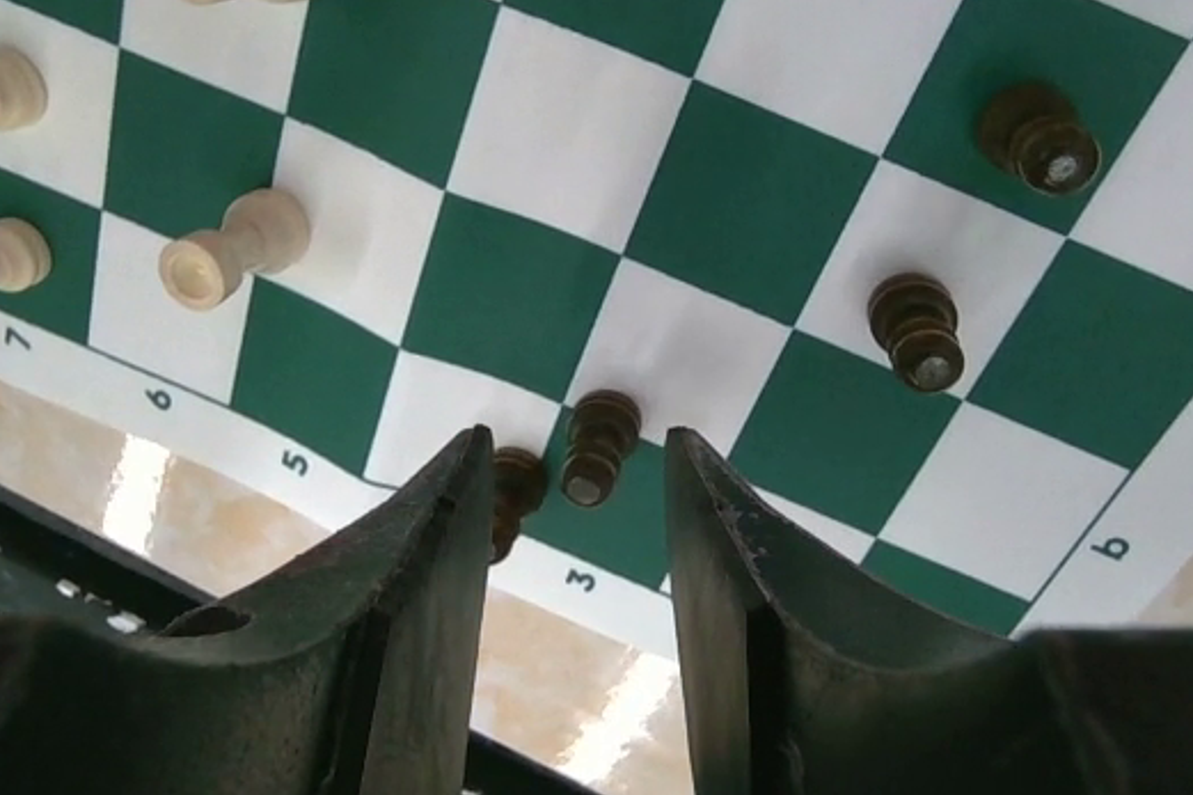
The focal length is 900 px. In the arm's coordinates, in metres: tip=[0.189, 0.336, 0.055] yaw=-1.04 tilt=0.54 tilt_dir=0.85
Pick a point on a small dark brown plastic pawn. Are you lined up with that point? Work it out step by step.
Small dark brown plastic pawn: pixel (605, 420)
Going straight down, the gripper lands at: (619, 353)
Gap right in the image ≈ -0.001 m
Gap up in the image ≈ -0.012 m
Image right, in the arm's axes = (cos(yaw), sin(yaw)) = (cos(-1.04), sin(-1.04)) = (0.506, -0.862)
Image up, in the arm's axes = (-sin(yaw), cos(yaw)) = (0.862, 0.506)
Move = gap right * image right + gap up * image up = -0.001 * (0.506, -0.862) + (-0.012) * (0.862, 0.506) = (-0.011, -0.005) m
Goal = tip + move = (0.189, 0.336) + (-0.011, -0.005) = (0.178, 0.331) m
Length of the move = sqrt((-0.011)^2 + (-0.005)^2) = 0.012 m
Lined up (within 0.02 m)? 0.012 < 0.02, so yes
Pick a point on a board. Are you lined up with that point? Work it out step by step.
Board: pixel (651, 49)
Going straight down, the gripper lands at: (619, 353)
Gap right in the image ≈ 0.005 m
Gap up in the image ≈ 0.061 m
Image right, in the arm's axes = (cos(yaw), sin(yaw)) = (cos(-1.04), sin(-1.04)) = (0.506, -0.862)
Image up, in the arm's axes = (-sin(yaw), cos(yaw)) = (0.862, 0.506)
Move = gap right * image right + gap up * image up = 0.005 * (0.506, -0.862) + 0.061 * (0.862, 0.506) = (0.055, 0.027) m
Goal = tip + move = (0.189, 0.336) + (0.055, 0.027) = (0.244, 0.363) m
Length of the move = sqrt(0.055^2 + 0.027^2) = 0.061 m
Lined up (within 0.02 m)? 0.061 >= 0.02, so no
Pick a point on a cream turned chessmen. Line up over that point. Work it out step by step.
Cream turned chessmen: pixel (264, 237)
Going straight down, the gripper lands at: (619, 353)
Gap right in the image ≈ -0.069 m
Gap up in the image ≈ 0.024 m
Image right, in the arm's axes = (cos(yaw), sin(yaw)) = (cos(-1.04), sin(-1.04)) = (0.506, -0.862)
Image up, in the arm's axes = (-sin(yaw), cos(yaw)) = (0.862, 0.506)
Move = gap right * image right + gap up * image up = -0.069 * (0.506, -0.862) + 0.024 * (0.862, 0.506) = (-0.014, 0.072) m
Goal = tip + move = (0.189, 0.336) + (-0.014, 0.072) = (0.175, 0.408) m
Length of the move = sqrt((-0.014)^2 + 0.072^2) = 0.073 m
Lined up before the move (within 0.02 m)? 0.073 >= 0.02, so no
